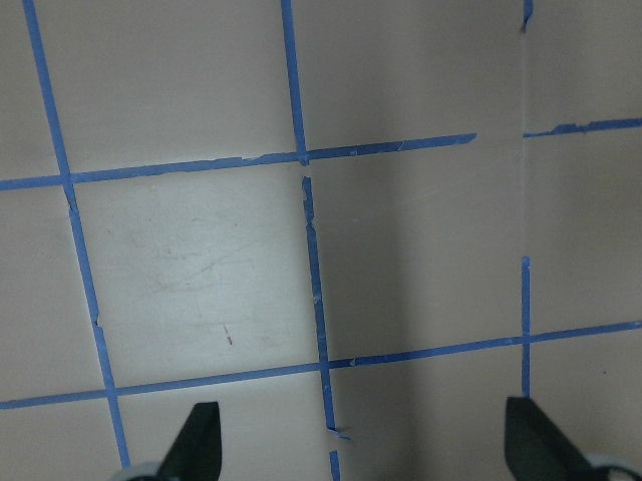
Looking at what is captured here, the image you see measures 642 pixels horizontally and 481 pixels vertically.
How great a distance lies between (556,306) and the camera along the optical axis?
0.546 metres

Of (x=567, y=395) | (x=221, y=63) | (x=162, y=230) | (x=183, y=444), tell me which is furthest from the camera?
(x=567, y=395)

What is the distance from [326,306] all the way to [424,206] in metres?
0.154

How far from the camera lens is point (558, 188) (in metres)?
0.515

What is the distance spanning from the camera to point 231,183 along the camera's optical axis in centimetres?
48.4

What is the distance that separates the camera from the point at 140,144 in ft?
1.535

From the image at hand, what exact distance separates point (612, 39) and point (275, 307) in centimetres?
45.8

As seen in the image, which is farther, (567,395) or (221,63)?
(567,395)

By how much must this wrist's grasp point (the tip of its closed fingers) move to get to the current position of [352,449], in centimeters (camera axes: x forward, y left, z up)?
(40.3, -2.2, -19.4)

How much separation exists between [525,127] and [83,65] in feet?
1.483

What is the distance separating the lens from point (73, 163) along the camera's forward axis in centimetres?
46.6

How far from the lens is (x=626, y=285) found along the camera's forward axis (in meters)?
0.548

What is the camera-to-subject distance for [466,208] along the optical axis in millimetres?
511

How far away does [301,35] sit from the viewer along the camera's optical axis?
18.07 inches

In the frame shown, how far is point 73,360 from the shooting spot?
510mm

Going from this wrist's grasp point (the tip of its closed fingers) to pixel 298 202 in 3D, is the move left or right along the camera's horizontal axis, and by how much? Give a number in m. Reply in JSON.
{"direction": "left", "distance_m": 0.039}

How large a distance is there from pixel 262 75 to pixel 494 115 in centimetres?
24.5

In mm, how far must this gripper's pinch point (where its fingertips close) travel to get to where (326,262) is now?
352

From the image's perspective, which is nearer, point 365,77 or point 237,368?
point 365,77

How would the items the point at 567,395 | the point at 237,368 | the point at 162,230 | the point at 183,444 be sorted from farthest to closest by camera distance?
the point at 567,395
the point at 237,368
the point at 162,230
the point at 183,444

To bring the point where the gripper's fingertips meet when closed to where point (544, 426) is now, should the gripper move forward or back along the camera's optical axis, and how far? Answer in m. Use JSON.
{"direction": "back", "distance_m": 0.036}

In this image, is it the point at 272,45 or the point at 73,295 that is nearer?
the point at 272,45

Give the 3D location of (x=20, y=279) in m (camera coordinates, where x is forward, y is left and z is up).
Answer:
(0.486, 0.318, -0.038)

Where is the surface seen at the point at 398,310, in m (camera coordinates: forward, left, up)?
(0.530, -0.085, -0.077)

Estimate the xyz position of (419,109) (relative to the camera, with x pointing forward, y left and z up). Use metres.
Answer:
(0.484, -0.100, 0.138)

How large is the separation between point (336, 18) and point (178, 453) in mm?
442

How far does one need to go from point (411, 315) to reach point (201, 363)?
0.802ft
